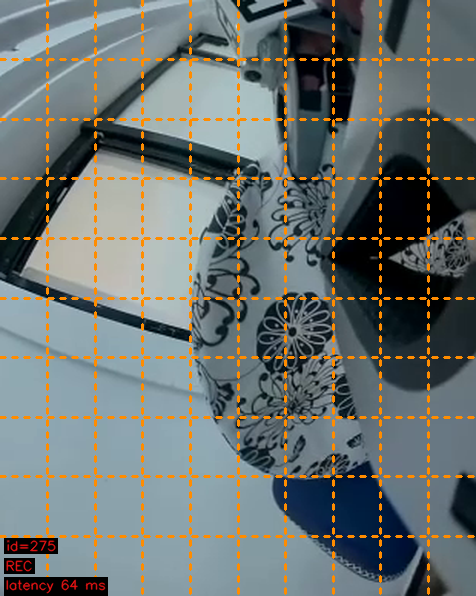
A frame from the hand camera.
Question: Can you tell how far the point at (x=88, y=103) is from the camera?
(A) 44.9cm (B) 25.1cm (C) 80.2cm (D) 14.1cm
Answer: C

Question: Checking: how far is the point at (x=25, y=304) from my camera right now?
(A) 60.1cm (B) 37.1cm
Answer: B

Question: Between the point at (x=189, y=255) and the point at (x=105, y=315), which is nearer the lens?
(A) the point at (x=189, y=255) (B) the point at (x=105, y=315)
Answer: B

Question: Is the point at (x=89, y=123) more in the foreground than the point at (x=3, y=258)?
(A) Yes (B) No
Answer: B

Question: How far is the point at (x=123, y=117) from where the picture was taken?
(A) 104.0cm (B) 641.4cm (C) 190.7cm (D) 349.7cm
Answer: A

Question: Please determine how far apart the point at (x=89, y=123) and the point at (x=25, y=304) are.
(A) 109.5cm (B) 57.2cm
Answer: A

